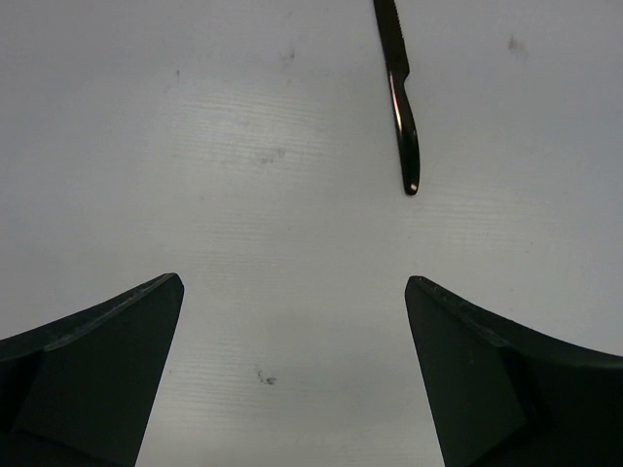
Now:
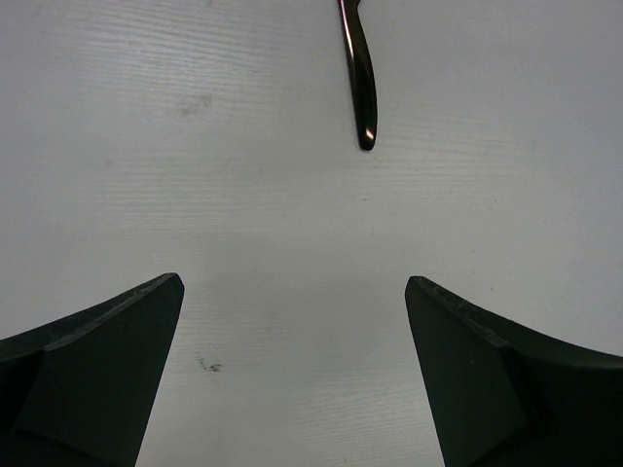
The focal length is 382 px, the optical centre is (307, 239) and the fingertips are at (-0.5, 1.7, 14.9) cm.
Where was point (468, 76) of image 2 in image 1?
[499, 136]
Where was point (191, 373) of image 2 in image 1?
[248, 384]
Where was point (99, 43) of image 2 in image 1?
[206, 110]
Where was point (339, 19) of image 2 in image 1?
[389, 92]
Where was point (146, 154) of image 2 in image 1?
[231, 192]
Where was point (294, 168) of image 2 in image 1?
[349, 208]
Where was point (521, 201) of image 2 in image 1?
[555, 245]
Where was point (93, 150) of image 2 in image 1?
[192, 188]
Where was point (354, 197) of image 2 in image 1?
[399, 235]
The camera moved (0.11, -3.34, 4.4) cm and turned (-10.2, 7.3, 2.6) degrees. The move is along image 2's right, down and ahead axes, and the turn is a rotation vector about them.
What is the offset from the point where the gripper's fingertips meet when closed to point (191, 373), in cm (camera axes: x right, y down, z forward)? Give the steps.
Same point in image 1: (248, 384)
Lens distortion: small
With the camera's turn undone = (248, 384) rotated by (10.2, -7.3, -2.6) degrees = (206, 317)
Disparity in y = 317 - 373 = -56 px
Pixels from centre = 317 - 239 = 78 px
Depth = (focal length · move down - pixels from centre · move ahead) / disparity = (382 · (-3.34) - 78 · 4.4) / (-56) = (-1275.88 - 343.2) / (-56) = -1619.08 / (-56) = 28.9 cm
Right of the camera = (x - centre x) · depth / focal length = (191 - 307) · 28.9 / 382 = -8.8 cm
Down from the camera = (y - centre y) · depth / focal length = (373 - 239) · 28.9 / 382 = 10.1 cm
From the fingertips = (right, down, depth) - fingertips = (-8.8, 10.1, 28.9) - (-0.5, 1.7, 14.9) = (-8.3, 8.4, 14.0) cm
If I closed now, would that point be between the fingertips? no
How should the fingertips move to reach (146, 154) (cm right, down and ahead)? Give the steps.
Same point in image 1: (231, 192)
Lens distortion: small
With the camera's turn undone = (231, 192) rotated by (10.2, -7.3, -2.6) degrees = (171, 123)
Disparity in y = 123 - 154 = -31 px
Pixels from centre = 123 - 239 = -116 px
Depth = (focal length · move down - pixels from centre · move ahead) / disparity = (382 · (-3.34) - (-116) · 4.4) / (-31) = (-1275.88 - (-510.4)) / (-31) = -765.48 / (-31) = 24.7 cm
Right of the camera = (x - centre x) · depth / focal length = (146 - 307) · 24.7 / 382 = -10.4 cm
Down from the camera = (y - centre y) · depth / focal length = (154 - 239) · 24.7 / 382 = -5.5 cm
From the fingertips = (right, down, depth) - fingertips = (-10.4, -5.5, 24.7) - (-0.5, 1.7, 14.9) = (-9.9, -7.2, 9.8) cm
If I closed now, would that point be between the fingertips? no
